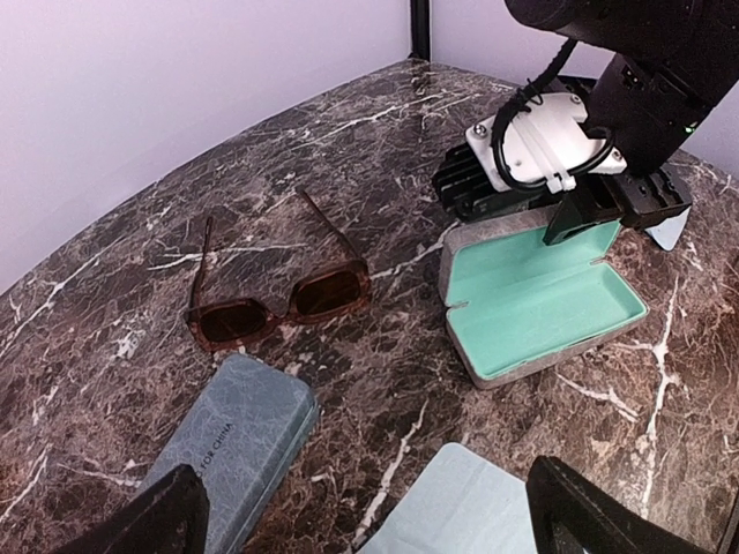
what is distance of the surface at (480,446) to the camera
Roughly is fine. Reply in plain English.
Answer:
About 9 in.
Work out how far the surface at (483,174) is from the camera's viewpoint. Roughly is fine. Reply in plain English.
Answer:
I'd estimate 7 in.
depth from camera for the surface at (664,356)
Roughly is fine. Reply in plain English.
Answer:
Estimated at 10 in.
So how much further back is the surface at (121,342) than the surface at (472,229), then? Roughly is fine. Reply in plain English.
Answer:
Roughly 3 in.
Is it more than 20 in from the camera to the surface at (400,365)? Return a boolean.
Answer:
false
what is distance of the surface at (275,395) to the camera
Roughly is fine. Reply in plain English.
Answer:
Its depth is about 9 in.
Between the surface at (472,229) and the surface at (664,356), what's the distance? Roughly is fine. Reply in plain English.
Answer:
Looks like 8 in.
